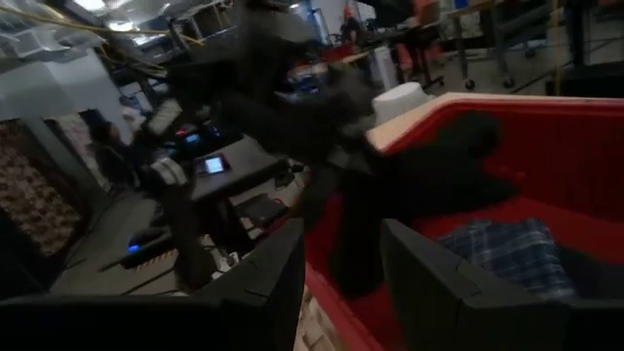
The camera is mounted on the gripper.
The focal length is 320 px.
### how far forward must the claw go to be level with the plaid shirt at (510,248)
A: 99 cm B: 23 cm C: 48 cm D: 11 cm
B

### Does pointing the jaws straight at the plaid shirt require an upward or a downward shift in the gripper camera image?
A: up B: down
B

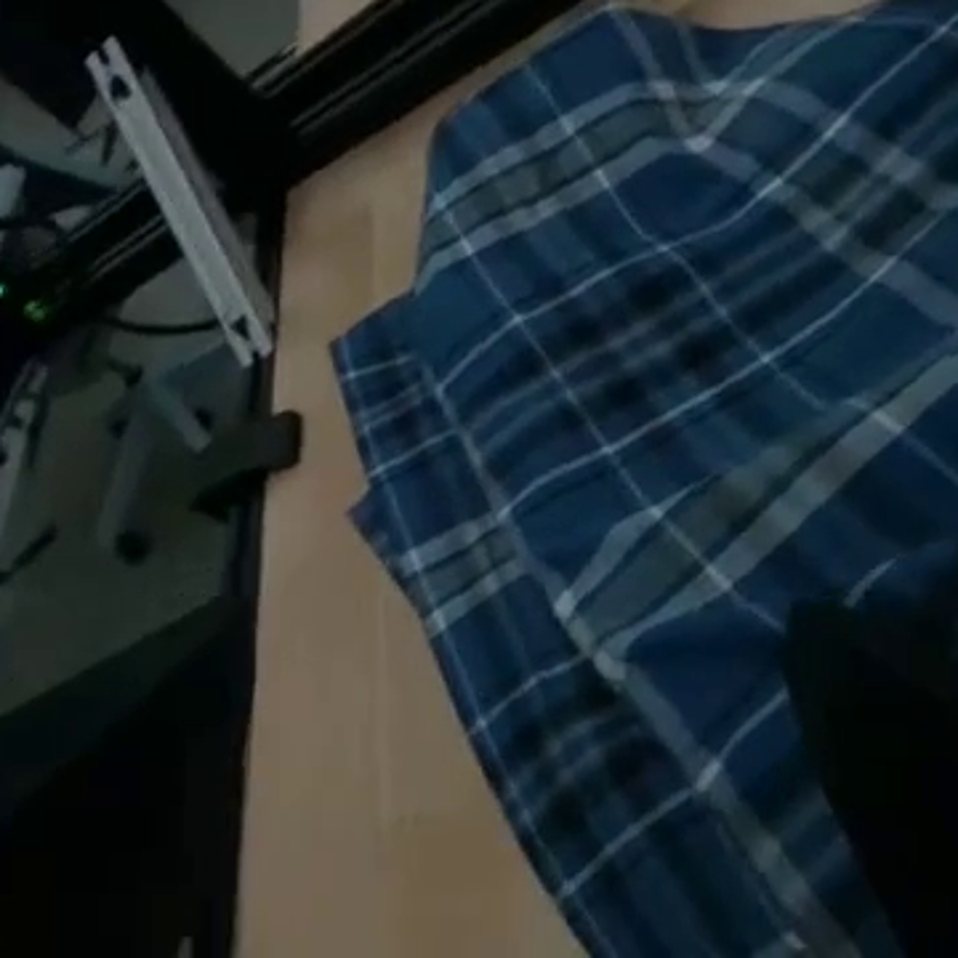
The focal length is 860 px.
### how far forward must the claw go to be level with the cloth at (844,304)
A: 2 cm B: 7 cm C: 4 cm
B

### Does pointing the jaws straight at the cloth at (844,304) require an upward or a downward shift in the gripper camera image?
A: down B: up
B

